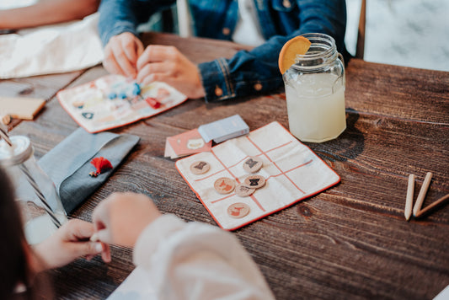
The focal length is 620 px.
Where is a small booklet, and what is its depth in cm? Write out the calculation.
Pixel: (224, 129)
Edge pixels: (200, 133), (247, 125)
Apparent size = √((247 - 200)² + (133 - 125)²) = 48 px
Real size ≈ 6.4 cm
Depth = focal length · real size / apparent size = 620 · 6.4 / 48 = 82.7 cm
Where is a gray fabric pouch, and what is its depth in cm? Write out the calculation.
Pixel: (79, 163)
Edge pixels: (55, 184), (127, 134)
Apparent size = √((127 - 55)² + (184 - 134)²) = 88 px
Real size ≈ 11.8 cm
Depth = focal length · real size / apparent size = 620 · 11.8 / 88 = 83.1 cm
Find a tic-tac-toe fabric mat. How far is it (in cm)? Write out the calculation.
Pixel: (277, 171)
Edge pixels: (188, 183), (328, 166)
Apparent size = √((328 - 188)² + (183 - 166)²) = 141 px
Real size ≈ 17.4 cm
Depth = focal length · real size / apparent size = 620 · 17.4 / 141 = 76.5 cm
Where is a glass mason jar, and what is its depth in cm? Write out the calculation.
Pixel: (317, 92)
Edge pixels: (314, 141), (319, 34)
Apparent size = √((319 - 314)² + (141 - 34)²) = 107 px
Real size ≈ 13.7 cm
Depth = focal length · real size / apparent size = 620 · 13.7 / 107 = 79.4 cm
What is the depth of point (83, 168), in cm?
81.3
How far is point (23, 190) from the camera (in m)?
0.709
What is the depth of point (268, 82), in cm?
91.6
